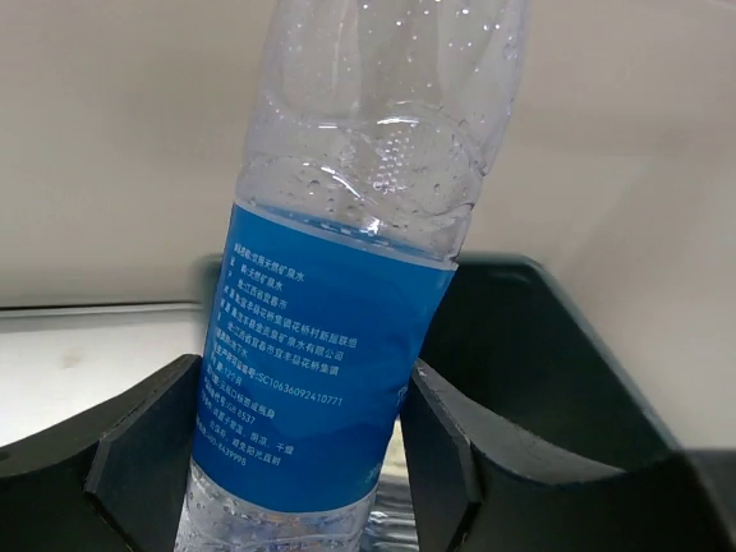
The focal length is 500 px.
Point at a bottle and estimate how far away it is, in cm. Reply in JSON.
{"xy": [380, 122], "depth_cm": 11.2}
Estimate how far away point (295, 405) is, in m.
0.114
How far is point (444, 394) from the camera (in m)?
0.108
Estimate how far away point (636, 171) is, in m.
0.840
